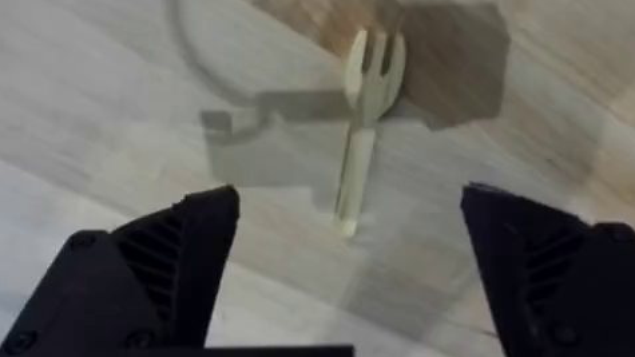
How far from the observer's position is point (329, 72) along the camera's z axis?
22.0cm

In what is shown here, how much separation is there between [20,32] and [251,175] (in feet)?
0.390

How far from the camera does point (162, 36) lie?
216mm

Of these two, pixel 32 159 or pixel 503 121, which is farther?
pixel 32 159

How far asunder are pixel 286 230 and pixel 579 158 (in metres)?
0.156

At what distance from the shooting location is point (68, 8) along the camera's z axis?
0.212 metres

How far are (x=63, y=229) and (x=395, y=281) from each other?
18.9 centimetres

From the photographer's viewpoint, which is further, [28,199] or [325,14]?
[28,199]

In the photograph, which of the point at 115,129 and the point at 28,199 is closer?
the point at 115,129

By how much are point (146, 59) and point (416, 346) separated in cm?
23.7

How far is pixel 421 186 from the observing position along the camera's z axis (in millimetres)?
250

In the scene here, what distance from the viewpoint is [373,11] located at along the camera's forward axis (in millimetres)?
204

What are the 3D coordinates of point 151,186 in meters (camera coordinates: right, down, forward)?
(-0.086, 0.004, 0.260)

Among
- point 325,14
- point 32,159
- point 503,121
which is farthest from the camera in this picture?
point 32,159

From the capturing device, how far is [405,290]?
292mm

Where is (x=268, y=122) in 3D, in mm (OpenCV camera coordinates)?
(-23, -27, 236)

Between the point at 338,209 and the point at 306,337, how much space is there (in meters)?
0.106

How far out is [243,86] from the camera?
22.6 centimetres

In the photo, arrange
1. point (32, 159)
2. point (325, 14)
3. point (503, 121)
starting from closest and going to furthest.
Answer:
point (325, 14)
point (503, 121)
point (32, 159)

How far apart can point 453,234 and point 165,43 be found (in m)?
0.175

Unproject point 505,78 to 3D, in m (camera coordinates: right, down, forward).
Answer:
(0.085, -0.045, 0.216)

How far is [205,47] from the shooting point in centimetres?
21.8

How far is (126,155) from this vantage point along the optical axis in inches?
9.88
